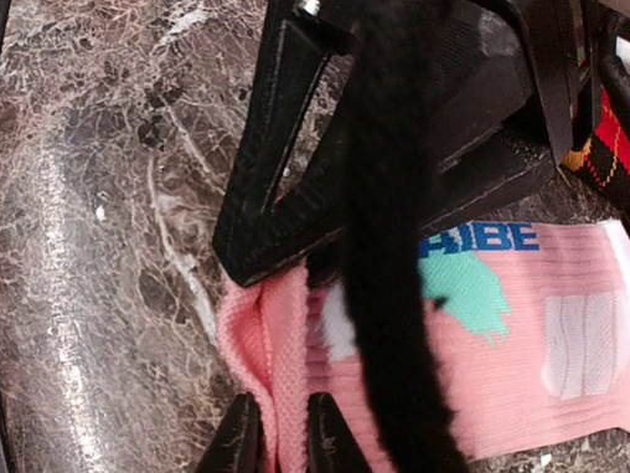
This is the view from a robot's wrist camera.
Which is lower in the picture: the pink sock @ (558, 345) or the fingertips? the fingertips
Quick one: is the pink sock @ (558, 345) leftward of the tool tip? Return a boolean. false
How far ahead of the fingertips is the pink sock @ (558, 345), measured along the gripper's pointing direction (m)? 0.029
